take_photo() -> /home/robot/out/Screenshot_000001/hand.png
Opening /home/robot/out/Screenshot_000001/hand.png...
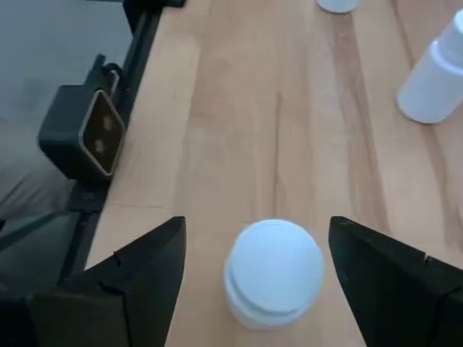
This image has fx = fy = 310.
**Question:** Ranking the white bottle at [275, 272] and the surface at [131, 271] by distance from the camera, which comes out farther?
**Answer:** the white bottle at [275, 272]

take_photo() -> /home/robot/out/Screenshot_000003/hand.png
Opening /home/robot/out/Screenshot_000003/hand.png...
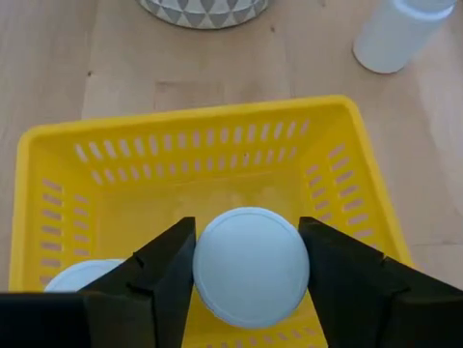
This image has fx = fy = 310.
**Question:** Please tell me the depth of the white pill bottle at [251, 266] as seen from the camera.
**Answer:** 3.7 inches

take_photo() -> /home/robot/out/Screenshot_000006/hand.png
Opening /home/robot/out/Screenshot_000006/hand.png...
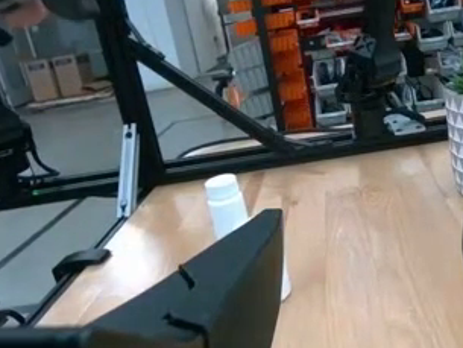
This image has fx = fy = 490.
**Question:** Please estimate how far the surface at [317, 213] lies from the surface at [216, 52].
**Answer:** 187.6 inches

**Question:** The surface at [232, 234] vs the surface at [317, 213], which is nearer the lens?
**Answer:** the surface at [232, 234]

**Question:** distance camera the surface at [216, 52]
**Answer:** 203.3 inches

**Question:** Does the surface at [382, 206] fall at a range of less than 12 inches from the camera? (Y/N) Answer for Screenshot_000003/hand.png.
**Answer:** Y

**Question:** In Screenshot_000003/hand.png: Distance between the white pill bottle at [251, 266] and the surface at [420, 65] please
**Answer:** 9.4 inches

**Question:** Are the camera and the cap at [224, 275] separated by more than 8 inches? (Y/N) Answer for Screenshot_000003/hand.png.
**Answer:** N

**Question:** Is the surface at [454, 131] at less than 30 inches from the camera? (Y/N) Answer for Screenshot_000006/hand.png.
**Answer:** Y

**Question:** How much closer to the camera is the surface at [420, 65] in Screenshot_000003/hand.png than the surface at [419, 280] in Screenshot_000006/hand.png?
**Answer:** 6.3 inches

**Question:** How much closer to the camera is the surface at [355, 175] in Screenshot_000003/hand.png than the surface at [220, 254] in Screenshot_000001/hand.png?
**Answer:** 1.5 inches

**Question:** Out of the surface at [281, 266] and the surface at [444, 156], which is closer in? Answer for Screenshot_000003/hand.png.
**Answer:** the surface at [281, 266]

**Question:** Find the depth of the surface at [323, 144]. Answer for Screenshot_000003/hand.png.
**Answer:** 6.9 inches

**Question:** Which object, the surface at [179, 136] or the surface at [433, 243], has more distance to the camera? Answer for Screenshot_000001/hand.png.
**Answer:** the surface at [179, 136]

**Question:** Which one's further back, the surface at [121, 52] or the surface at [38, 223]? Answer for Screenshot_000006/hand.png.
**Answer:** the surface at [38, 223]

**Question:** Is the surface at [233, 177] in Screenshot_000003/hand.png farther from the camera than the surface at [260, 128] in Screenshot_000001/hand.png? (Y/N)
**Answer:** N

